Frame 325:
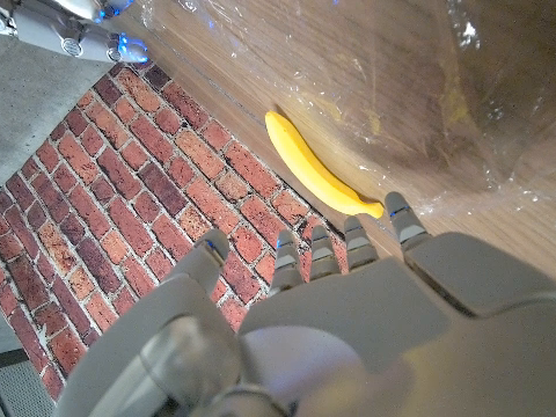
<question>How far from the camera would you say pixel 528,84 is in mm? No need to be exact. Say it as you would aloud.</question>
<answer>Ninety-three millimetres.</answer>
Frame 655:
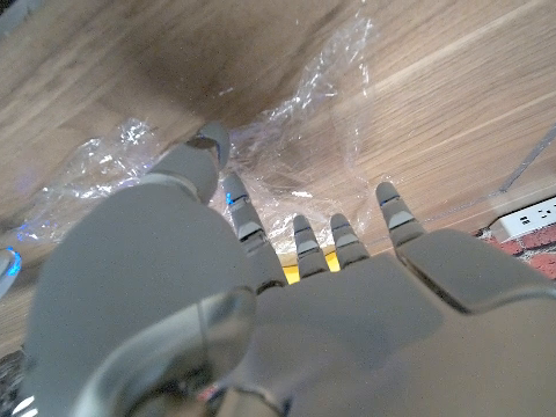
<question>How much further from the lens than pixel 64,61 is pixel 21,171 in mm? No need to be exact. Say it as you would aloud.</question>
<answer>Thirty-eight millimetres.</answer>
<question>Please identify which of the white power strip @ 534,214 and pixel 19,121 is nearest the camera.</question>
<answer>Pixel 19,121.</answer>
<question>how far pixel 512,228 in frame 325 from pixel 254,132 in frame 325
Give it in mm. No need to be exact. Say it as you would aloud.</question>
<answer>Four hundred thirty-two millimetres.</answer>
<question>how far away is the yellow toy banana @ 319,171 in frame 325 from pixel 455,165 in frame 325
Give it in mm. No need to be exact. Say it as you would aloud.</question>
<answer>One hundred ninety-one millimetres.</answer>
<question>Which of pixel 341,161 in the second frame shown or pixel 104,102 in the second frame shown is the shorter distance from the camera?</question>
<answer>Pixel 104,102 in the second frame shown.</answer>
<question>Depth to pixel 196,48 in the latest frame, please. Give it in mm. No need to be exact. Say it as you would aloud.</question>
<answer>One hundred fifteen millimetres.</answer>
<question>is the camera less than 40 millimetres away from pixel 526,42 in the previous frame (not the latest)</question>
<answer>No.</answer>
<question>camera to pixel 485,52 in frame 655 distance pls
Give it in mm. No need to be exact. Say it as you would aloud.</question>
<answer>One hundred fifty-eight millimetres.</answer>
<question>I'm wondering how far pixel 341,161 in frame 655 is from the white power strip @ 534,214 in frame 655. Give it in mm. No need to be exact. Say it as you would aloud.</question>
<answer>Six hundred six millimetres.</answer>
